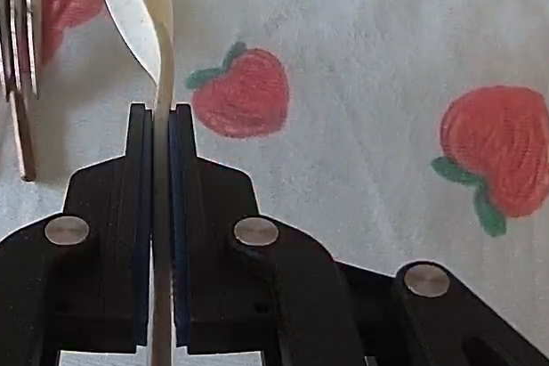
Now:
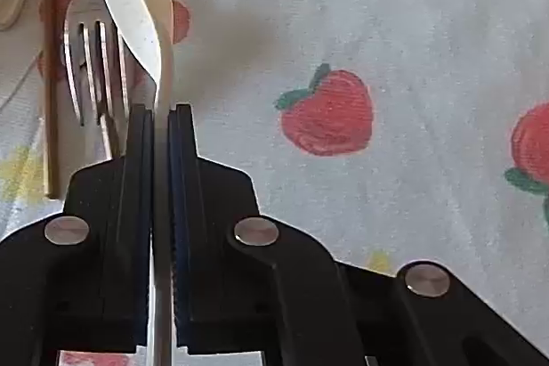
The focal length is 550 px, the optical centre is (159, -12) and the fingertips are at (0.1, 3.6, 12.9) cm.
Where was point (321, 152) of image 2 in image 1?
[233, 134]
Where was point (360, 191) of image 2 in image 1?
[274, 175]
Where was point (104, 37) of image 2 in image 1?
[13, 12]
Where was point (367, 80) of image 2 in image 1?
[285, 59]
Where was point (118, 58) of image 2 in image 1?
[29, 35]
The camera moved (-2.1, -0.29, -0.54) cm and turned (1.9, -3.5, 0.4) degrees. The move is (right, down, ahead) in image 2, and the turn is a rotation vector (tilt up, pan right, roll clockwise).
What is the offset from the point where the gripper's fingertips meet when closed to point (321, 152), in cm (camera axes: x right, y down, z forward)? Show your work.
Match in image 1: (233, 134)
Lens distortion: too large to triangulate
Depth by eye ≈ 18.2 cm
Right of the camera ≈ 5.7 cm
Down from the camera ≈ 5.8 cm
Offset = (right, down, depth) − fingertips = (5.7, 5.8, 18.2) − (0.1, 3.6, 12.9) = (5.6, 2.2, 5.3) cm
If I closed now, would that point be between the fingertips? no
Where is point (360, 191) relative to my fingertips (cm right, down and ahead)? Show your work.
Match in image 1: (274, 175)
Lens distortion: too large to triangulate
Depth by eye ≈ 17.1 cm
Right of the camera ≈ 6.9 cm
Down from the camera ≈ 7.0 cm
Offset = (right, down, depth) − fingertips = (6.9, 7.0, 17.1) − (0.1, 3.6, 12.9) = (6.8, 3.4, 4.2) cm
If I closed now, would that point be between the fingertips? no
